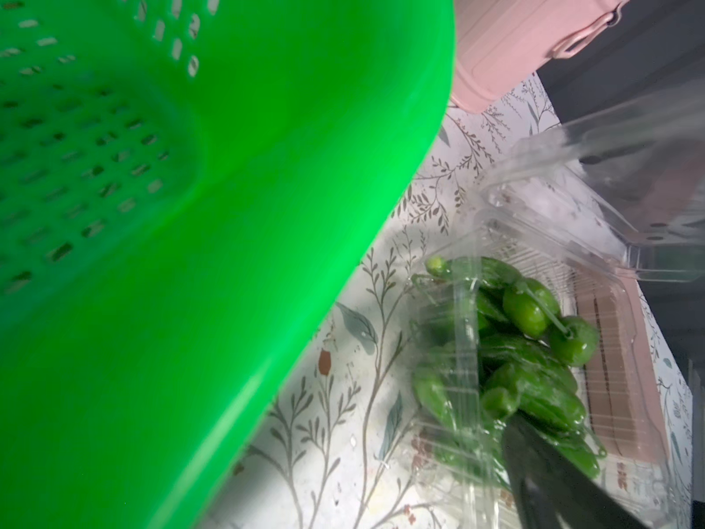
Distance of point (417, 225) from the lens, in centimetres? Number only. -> 18.7
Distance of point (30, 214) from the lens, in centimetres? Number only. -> 9.0
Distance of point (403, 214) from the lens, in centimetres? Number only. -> 18.2
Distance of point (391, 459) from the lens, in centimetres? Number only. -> 13.9
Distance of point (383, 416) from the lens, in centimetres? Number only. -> 14.2
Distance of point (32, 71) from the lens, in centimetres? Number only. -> 9.8
